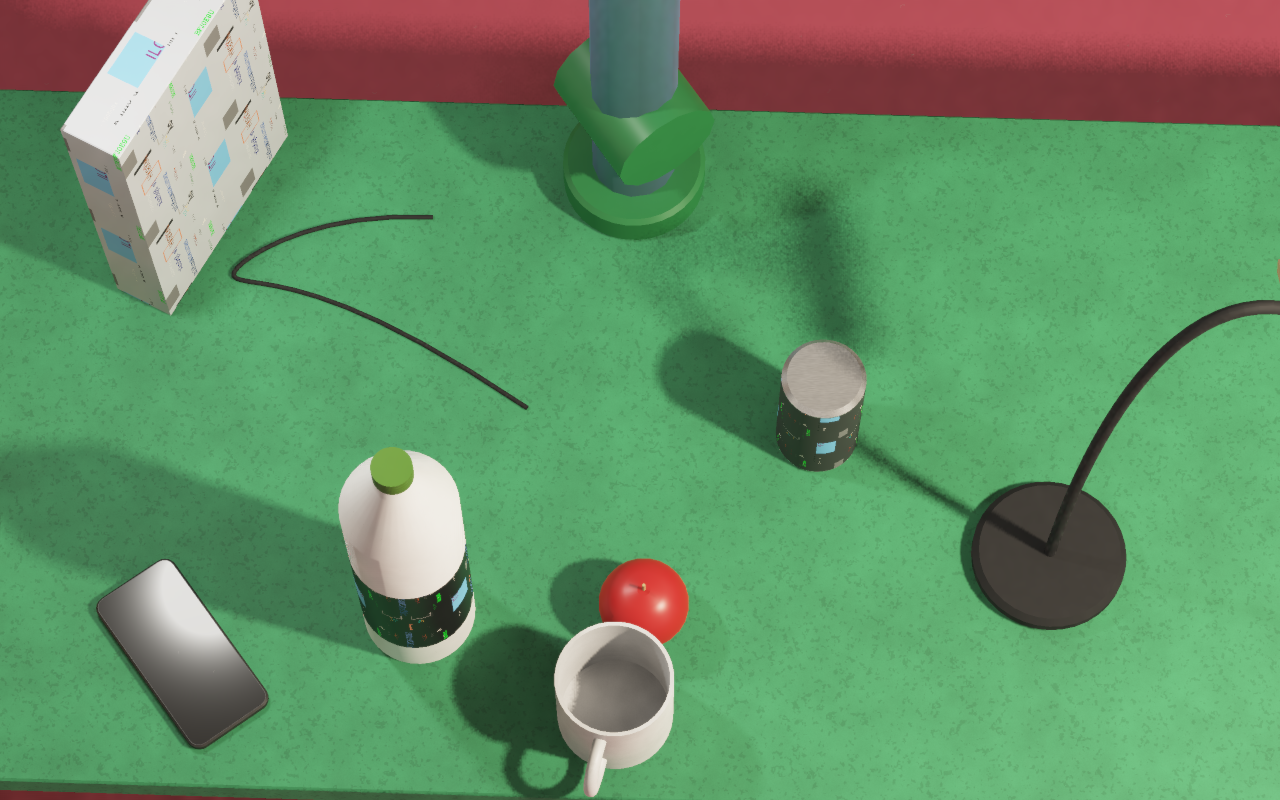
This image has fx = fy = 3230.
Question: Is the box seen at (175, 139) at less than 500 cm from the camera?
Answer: yep

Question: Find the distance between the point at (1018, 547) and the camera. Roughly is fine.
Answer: 255 cm

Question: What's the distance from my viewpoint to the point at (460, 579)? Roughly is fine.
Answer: 243 cm

